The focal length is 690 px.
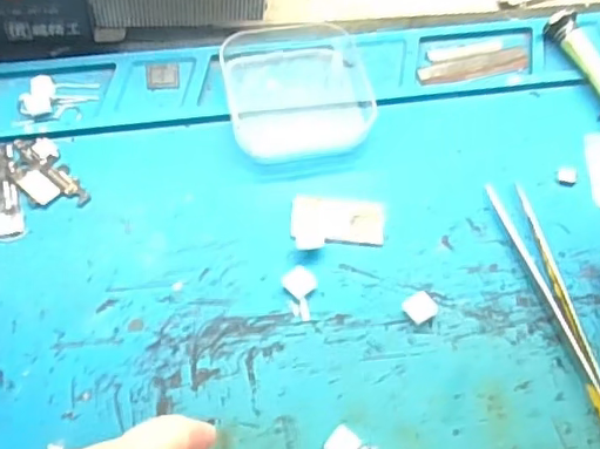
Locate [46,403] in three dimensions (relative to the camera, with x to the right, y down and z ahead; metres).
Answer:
(-0.092, 0.065, 0.247)

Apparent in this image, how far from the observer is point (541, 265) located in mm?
292

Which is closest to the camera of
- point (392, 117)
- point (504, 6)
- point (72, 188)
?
point (72, 188)

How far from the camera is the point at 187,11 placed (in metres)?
0.327

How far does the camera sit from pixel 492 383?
0.269 metres

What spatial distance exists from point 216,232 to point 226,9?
11.3 centimetres

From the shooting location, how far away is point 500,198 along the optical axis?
0.307 m

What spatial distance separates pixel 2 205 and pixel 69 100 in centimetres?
5.9

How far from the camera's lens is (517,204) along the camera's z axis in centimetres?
30.5

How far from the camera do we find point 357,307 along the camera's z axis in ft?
0.913

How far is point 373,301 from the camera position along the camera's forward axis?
0.280m

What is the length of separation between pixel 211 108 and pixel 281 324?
107mm

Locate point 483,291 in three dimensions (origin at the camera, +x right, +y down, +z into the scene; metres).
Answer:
(0.076, 0.028, 0.287)

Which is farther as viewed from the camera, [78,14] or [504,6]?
[504,6]

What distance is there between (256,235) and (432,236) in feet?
0.247

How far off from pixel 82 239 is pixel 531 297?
0.185 m

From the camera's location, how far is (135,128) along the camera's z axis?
31.0cm

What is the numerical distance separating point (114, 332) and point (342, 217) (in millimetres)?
105

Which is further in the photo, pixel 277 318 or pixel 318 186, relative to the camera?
pixel 318 186

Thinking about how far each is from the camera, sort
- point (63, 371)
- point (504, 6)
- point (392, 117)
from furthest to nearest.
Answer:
1. point (504, 6)
2. point (392, 117)
3. point (63, 371)

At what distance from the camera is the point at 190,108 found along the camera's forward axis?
0.315 m

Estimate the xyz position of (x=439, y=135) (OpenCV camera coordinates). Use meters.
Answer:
(0.064, -0.041, 0.320)
